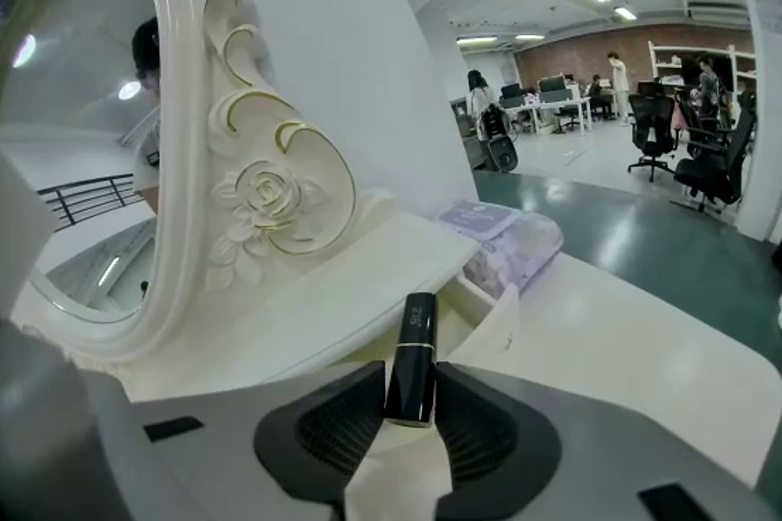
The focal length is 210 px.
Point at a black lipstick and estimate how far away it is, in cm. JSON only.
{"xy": [415, 359], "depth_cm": 10.9}
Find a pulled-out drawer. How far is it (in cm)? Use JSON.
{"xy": [514, 319], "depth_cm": 13.8}
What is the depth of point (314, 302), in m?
0.18
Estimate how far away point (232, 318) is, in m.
0.21
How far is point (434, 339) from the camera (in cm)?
11.8
